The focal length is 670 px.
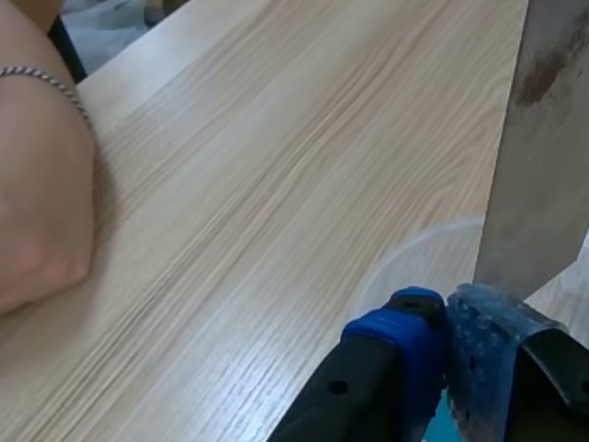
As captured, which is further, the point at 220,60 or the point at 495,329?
the point at 220,60

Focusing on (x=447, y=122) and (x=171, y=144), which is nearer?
(x=447, y=122)

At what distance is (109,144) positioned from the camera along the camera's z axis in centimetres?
48.0

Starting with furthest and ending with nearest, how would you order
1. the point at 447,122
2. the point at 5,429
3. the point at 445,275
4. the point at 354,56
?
the point at 354,56
the point at 447,122
the point at 5,429
the point at 445,275

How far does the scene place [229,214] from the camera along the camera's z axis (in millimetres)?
396

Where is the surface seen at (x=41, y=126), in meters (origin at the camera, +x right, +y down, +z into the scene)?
(-0.135, -0.050, 0.391)

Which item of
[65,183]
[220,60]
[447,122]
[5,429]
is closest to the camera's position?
[5,429]

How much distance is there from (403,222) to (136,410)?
16.5 cm

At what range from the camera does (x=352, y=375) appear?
8.7cm

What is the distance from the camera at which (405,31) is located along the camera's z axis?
0.52 meters

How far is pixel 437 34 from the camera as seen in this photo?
50.7cm

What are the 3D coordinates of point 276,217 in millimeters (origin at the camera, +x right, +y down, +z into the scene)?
(-9, -1, 385)

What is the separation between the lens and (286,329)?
12.66 inches

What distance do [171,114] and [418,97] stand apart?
173 mm

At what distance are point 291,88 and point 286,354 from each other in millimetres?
236

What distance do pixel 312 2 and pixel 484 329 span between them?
52.9cm

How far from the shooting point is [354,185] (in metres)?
0.39

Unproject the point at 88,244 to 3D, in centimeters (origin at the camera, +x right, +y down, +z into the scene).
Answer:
(-11.1, 1.4, 38.3)

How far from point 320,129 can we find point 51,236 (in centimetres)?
17.8

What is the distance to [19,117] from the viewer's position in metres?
0.39

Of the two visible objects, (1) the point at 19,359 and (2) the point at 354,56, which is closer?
(1) the point at 19,359

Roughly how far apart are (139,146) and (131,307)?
0.15 m

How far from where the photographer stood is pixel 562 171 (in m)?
0.12
